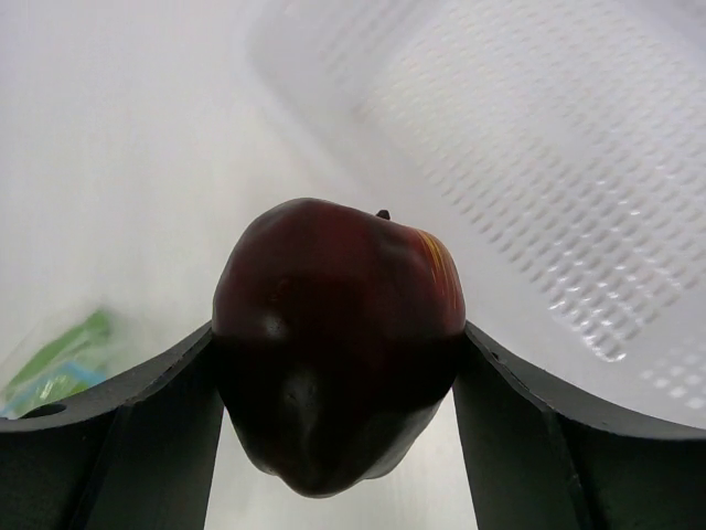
Q: Depth to the dark red fruit at 337,342, please.
A: 4.0 inches
Q: From the camera, how far is the spot at 473,140?
A: 12.2 inches
Q: Assess if the spot at 77,293 is at a larger distance from the camera than the spot at 396,146. Answer yes or no.
A: Yes
Q: How far does the spot at 1,266 lie from the point of view of this shot?
A: 16.3 inches
Q: How far is the spot at 99,336 from me, looking through this camera?
A: 15.0 inches
Q: The spot at 660,224 is how far from the camera?
A: 10.9 inches
